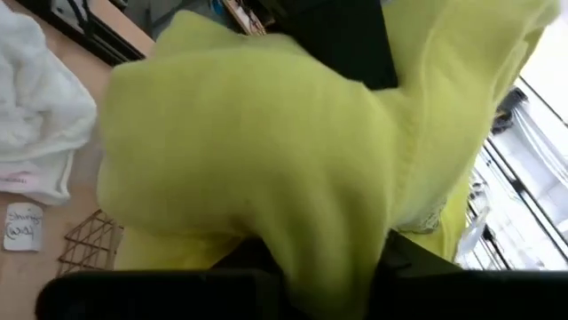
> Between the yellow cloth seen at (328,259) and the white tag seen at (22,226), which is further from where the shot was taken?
The white tag
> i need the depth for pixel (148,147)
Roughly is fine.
6 centimetres
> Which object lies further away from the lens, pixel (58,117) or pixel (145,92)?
Pixel (58,117)
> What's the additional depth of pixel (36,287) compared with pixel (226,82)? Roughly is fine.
22 centimetres
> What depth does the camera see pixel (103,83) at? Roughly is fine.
49 centimetres
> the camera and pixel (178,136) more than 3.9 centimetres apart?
Yes
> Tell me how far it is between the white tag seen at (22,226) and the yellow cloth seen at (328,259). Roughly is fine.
36 centimetres
